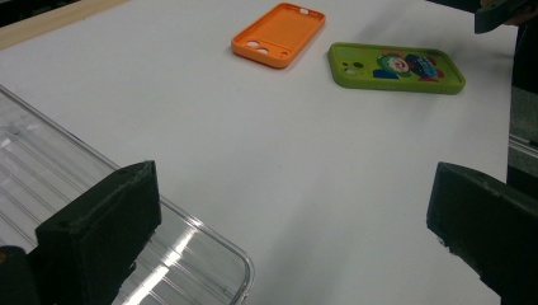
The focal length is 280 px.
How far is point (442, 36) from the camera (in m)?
0.40
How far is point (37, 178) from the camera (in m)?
0.20
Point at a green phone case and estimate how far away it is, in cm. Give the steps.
Location: (374, 66)
Opposite edges: (331, 64), (460, 72)
Size in the image = √((460 − 331)² + (72 − 64)²) = 129 px
True size ≈ 15.2 cm
Distance = focal length × true size / size in the image = 280 × 15.2 / 129 = 33.0 cm
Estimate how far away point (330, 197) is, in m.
0.22
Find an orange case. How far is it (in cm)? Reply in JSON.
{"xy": [269, 42], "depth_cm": 34.9}
